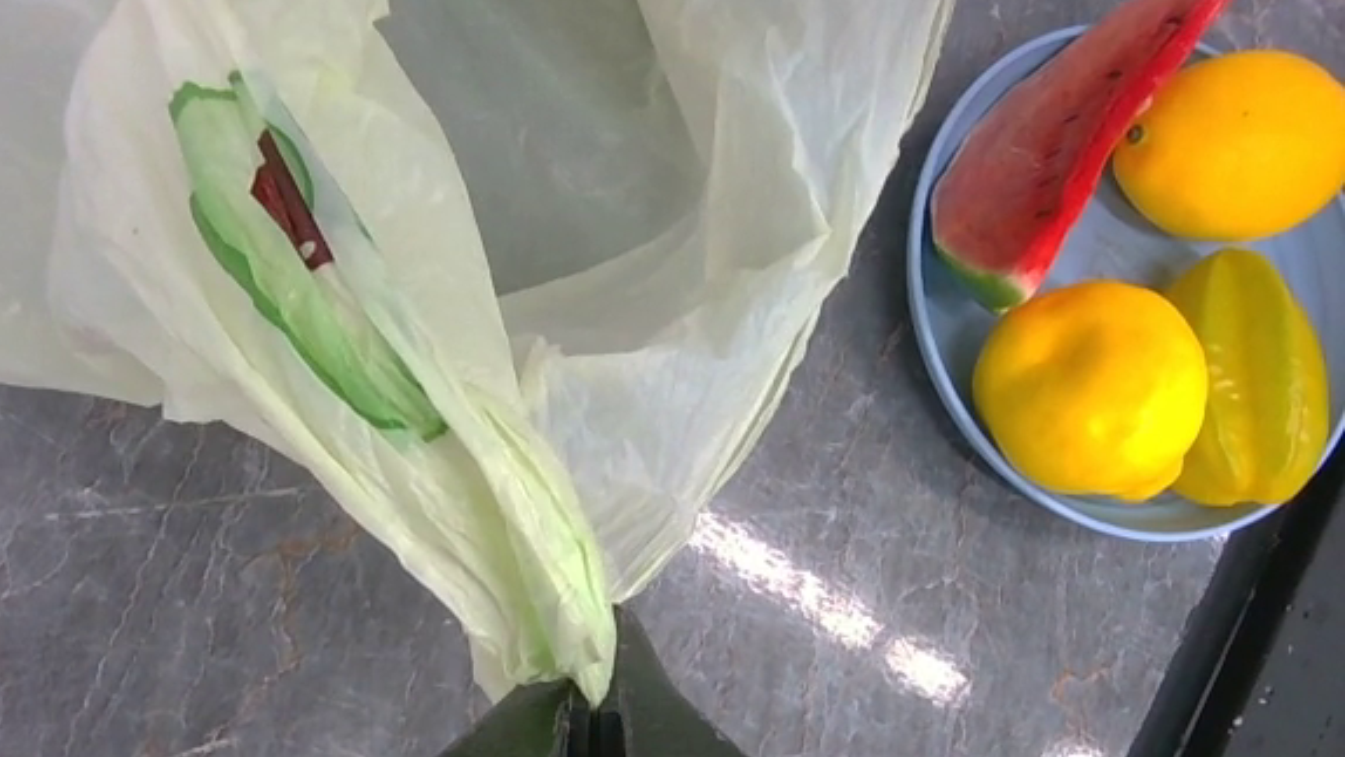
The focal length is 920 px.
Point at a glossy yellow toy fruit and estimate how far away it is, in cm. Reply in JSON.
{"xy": [1093, 383], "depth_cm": 29.1}
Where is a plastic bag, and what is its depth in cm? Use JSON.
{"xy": [598, 120], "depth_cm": 33.3}
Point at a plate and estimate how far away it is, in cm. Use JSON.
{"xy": [1114, 244], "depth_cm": 36.6}
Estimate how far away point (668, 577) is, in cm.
32.5
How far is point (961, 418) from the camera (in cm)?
32.3
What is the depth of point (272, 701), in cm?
29.6
